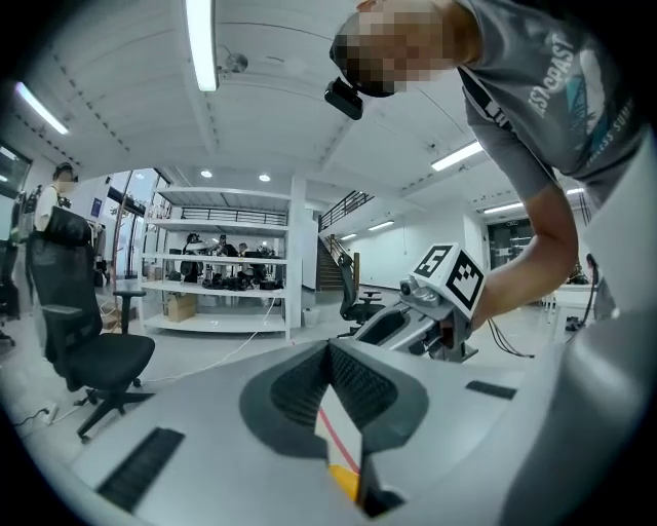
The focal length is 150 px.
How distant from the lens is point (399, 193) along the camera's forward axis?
362.8cm

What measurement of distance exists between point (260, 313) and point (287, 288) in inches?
29.94

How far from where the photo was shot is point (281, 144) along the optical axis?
7.338ft

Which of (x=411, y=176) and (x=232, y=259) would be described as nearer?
(x=232, y=259)

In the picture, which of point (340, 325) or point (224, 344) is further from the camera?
point (340, 325)

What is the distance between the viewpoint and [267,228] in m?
1.943

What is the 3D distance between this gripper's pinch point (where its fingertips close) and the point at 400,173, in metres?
3.793

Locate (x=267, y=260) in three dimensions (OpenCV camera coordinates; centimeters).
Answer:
(-77.5, -1.8, 191.0)

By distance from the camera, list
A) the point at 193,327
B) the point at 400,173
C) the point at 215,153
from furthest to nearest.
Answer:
1. the point at 400,173
2. the point at 215,153
3. the point at 193,327

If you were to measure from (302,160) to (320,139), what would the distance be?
0.659 m

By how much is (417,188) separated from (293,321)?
3936 mm

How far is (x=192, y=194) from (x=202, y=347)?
200.1cm

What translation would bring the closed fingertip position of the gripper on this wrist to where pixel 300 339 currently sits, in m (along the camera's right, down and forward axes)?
(-0.392, 1.030, 1.896)

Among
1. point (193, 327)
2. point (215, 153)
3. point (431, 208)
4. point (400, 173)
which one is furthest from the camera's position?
point (431, 208)

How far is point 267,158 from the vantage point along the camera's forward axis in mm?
2462

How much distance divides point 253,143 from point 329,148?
4.359 ft

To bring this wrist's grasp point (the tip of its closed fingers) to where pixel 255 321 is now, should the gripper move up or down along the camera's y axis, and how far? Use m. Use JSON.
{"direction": "down", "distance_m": 0.802}

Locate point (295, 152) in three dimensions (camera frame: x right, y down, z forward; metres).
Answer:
(-0.600, -2.006, 2.466)

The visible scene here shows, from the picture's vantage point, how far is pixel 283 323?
6.948ft

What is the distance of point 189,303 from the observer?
168.1 cm

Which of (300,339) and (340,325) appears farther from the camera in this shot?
(340,325)

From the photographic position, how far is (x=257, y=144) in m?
2.156

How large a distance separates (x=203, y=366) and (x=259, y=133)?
10.298 feet

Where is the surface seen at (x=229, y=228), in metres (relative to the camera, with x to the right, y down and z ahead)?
(-1.340, -0.453, 1.881)

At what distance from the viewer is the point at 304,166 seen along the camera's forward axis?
2.707 m

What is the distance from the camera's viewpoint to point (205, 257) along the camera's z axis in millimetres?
1577

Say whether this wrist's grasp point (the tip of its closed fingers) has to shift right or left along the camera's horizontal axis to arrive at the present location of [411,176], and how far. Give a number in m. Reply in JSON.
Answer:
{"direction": "right", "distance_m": 1.858}
